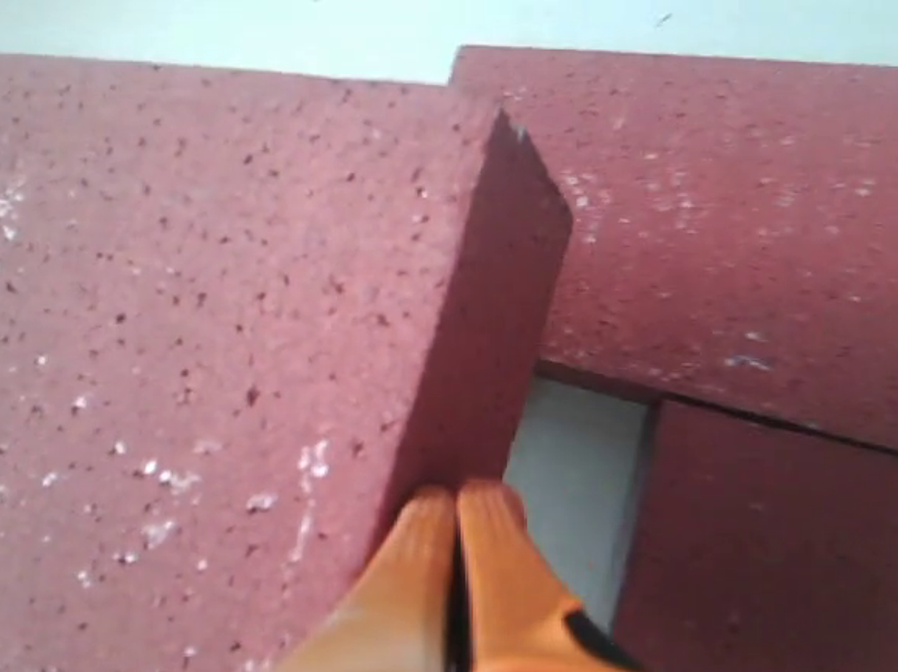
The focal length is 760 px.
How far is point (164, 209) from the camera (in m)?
0.13
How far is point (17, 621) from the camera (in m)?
0.13
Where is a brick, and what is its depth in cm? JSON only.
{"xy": [265, 289], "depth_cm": 12.4}
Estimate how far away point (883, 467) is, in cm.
21.4
